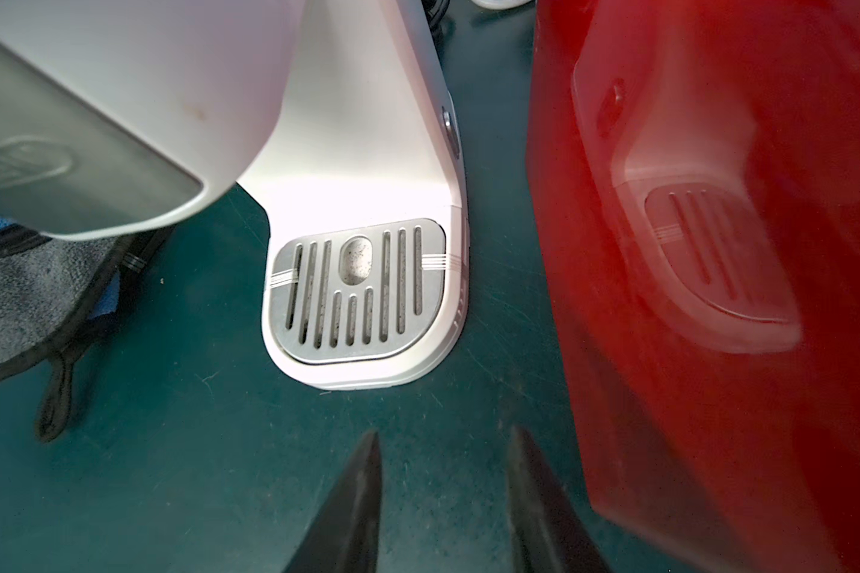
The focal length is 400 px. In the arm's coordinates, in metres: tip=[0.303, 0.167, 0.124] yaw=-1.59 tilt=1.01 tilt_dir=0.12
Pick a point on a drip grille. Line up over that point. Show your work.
Drip grille: at (356, 291)
Where the gripper would land: (486, 487)
Gap right in the picture: about -0.064 m
Gap up in the picture: about 0.087 m
Picture right, in the arm's axes = (cos(yaw), sin(yaw)) = (cos(-1.59), sin(-1.59)) = (-0.019, -1.000)
Picture up, in the arm's axes = (-sin(yaw), cos(yaw)) = (1.000, -0.019)
Move = gap right * picture right + gap up * picture up = -0.064 * (-0.019, -1.000) + 0.087 * (1.000, -0.019) = (0.088, 0.062) m
New position = tip + move = (0.303, 0.167) + (0.088, 0.062) = (0.391, 0.229) m
Distance to move = sqrt(0.088^2 + 0.062^2) = 0.108 m
Lined up before moving (within 0.02 m)? 0.108 >= 0.02, so no
